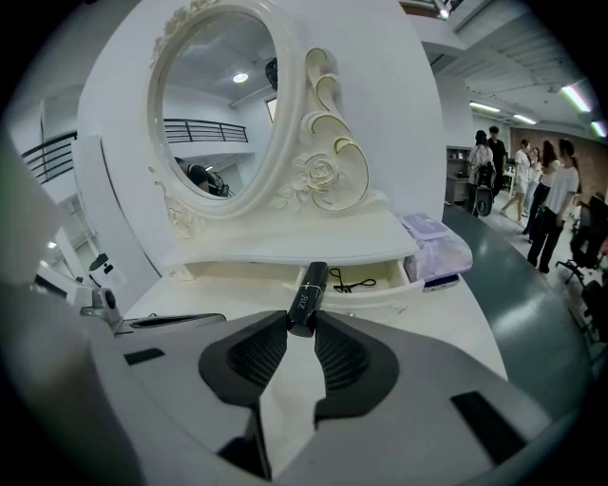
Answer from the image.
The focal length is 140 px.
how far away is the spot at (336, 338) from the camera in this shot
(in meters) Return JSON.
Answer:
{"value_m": 0.076}
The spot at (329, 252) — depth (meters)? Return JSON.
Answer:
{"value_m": 0.195}
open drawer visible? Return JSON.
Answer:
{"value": true}
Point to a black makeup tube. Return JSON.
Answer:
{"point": [306, 293]}
